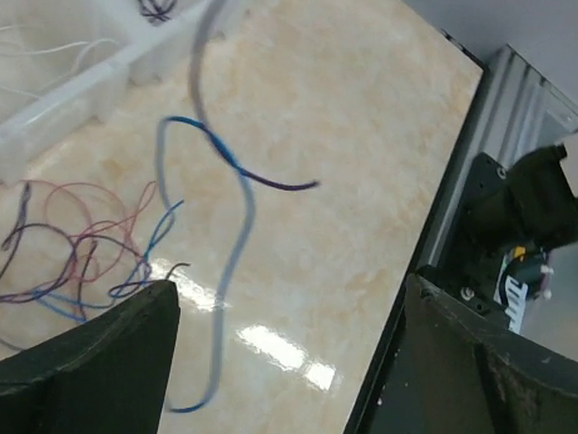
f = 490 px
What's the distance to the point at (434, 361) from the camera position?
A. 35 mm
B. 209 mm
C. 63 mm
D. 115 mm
D

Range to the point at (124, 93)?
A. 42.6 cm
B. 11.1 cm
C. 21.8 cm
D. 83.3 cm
A

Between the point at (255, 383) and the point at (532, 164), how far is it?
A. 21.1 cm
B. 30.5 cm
B

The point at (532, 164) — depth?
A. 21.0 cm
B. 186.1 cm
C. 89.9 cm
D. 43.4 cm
D

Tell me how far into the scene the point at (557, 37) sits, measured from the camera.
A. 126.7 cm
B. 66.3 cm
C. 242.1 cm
B

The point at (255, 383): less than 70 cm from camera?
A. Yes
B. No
A

